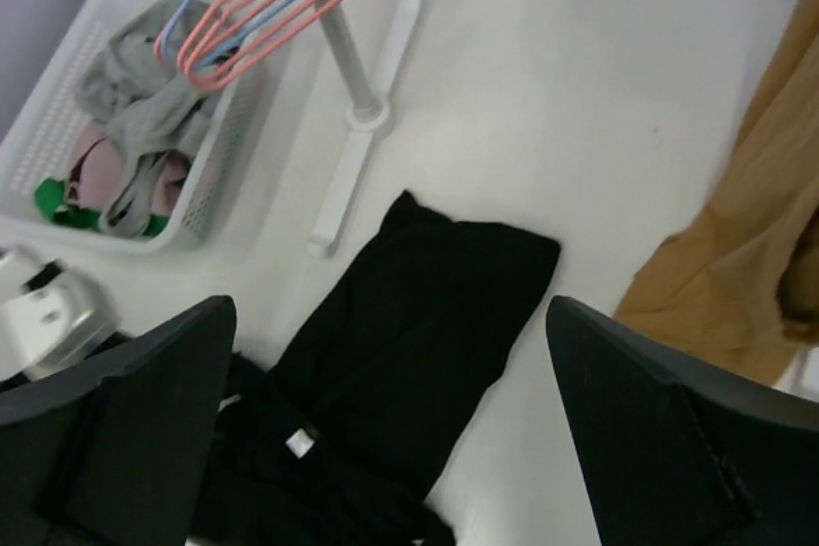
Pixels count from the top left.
- the black cloth at x=385, y=374 lateral displacement (cm; positive means right): -0.8
- end effector to the black cloth at x=385, y=374 axial (cm): 16.3
- the small white label at x=301, y=441 distance (gripper tips) (cm): 41.9
